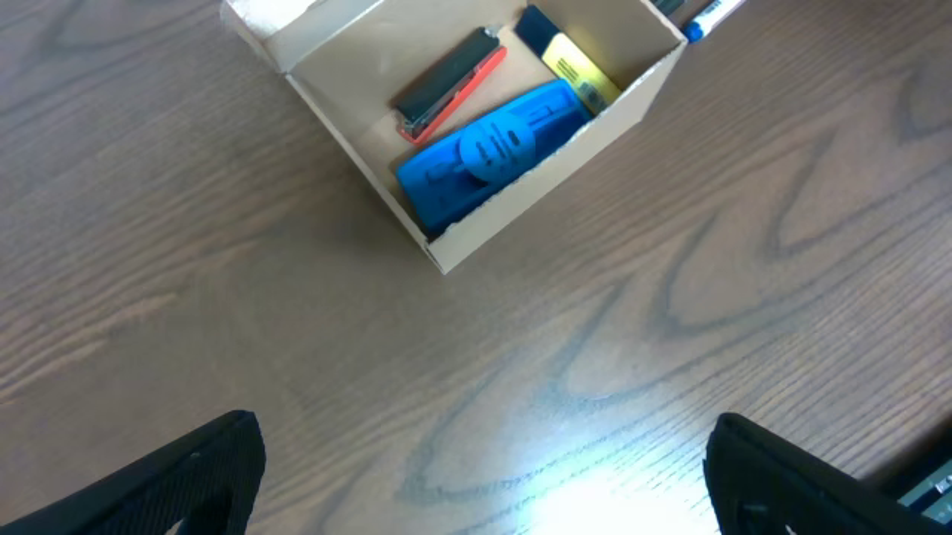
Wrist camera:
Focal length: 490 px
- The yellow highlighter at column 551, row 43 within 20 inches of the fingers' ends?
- Yes
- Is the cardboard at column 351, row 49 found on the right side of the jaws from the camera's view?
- No
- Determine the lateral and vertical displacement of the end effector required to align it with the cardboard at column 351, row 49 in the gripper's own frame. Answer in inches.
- 3.1 inches left, 2.5 inches up
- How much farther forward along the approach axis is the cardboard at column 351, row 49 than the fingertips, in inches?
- 10.2 inches
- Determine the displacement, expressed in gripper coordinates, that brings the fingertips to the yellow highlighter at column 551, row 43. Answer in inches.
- 2.1 inches right, 2.6 inches up, 13.0 inches forward
